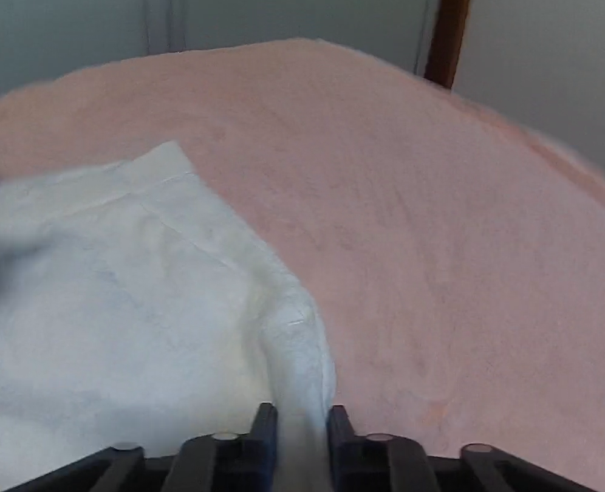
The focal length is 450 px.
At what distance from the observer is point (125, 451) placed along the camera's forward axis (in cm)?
8.1

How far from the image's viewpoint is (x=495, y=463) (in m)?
0.079

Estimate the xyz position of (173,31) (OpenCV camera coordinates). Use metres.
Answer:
(-0.211, -0.363, 0.682)

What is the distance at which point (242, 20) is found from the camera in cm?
74.0

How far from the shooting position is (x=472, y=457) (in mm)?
82

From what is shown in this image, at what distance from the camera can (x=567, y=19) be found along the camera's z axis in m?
0.758

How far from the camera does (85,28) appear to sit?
603 mm

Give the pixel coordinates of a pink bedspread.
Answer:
(488,267)

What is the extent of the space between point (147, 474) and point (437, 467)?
0.195ft

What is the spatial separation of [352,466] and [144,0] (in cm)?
75.2

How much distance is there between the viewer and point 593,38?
2.402ft

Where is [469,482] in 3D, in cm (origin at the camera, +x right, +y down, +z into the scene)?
(3.3, 4.5, 7.6)

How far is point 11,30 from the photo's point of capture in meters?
0.539
